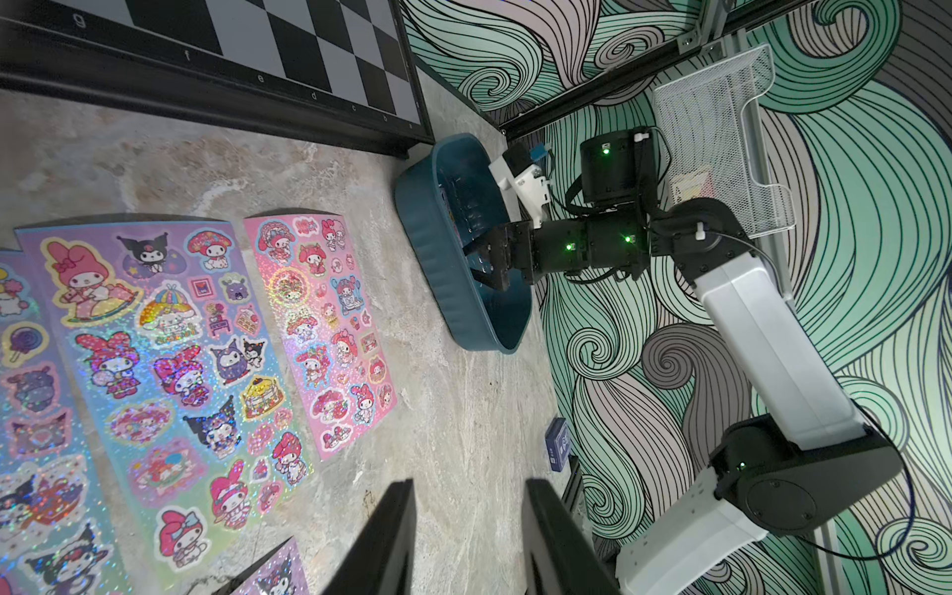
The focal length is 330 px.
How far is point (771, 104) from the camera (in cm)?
56.9
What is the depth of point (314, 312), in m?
0.259
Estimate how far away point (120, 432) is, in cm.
16.0
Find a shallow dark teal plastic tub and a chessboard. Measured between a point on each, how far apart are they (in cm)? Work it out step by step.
Shallow dark teal plastic tub: at (434, 187), depth ~ 33.3 cm
Chessboard: at (325, 52), depth ~ 26.2 cm
Offset across the image ~ 10.9 cm
Depth offset = 33.3 - 26.2 = 7.1 cm
Distance = sqrt(offset across the image**2 + depth offset**2) = sqrt(10.9**2 + 7.1**2) = 13.0 cm
